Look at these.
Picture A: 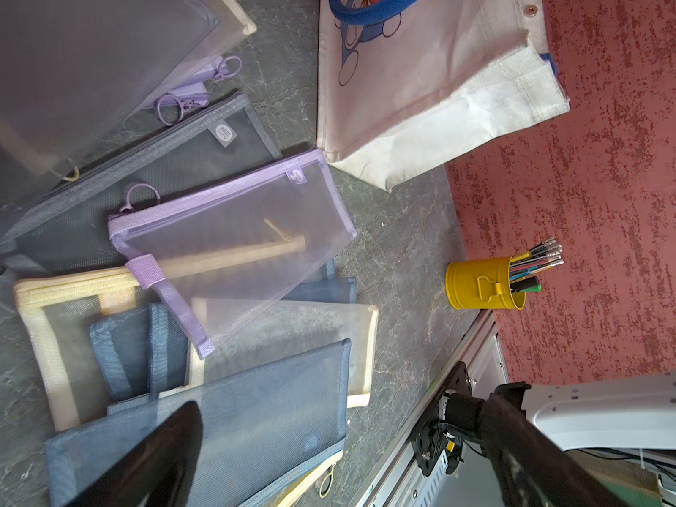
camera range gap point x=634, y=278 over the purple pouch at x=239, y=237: 9 inches
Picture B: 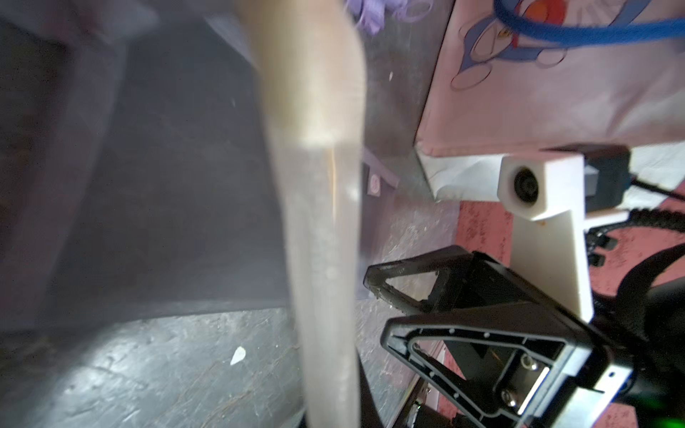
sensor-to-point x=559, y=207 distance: 5 inches
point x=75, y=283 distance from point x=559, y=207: 8 inches
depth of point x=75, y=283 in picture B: 3 inches
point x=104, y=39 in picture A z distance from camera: 8 inches
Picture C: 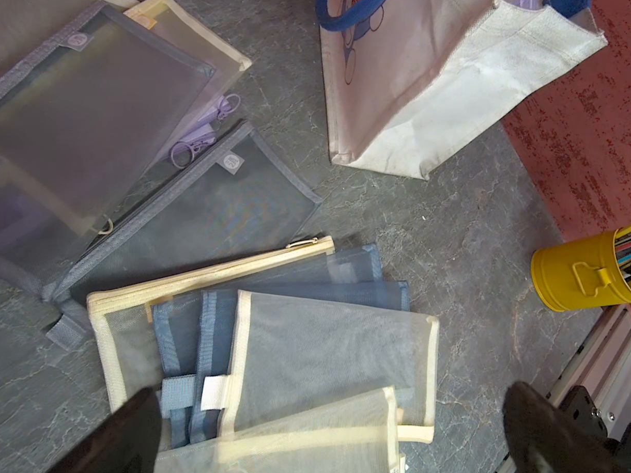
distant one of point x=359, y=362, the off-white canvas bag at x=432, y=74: point x=359, y=362
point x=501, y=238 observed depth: 20 inches
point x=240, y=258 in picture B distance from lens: 5 inches
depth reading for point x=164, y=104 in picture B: 3 inches
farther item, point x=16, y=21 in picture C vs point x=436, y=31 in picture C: point x=16, y=21 in picture C
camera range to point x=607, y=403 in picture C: 20 inches
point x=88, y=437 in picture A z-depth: 7 inches
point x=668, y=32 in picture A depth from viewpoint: 16 inches
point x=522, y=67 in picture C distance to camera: 12 inches
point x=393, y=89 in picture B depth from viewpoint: 9 inches
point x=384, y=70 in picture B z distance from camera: 9 inches
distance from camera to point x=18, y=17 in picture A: 7 inches
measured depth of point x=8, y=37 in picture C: 12 inches
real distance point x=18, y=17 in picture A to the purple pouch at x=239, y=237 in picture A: 7 inches
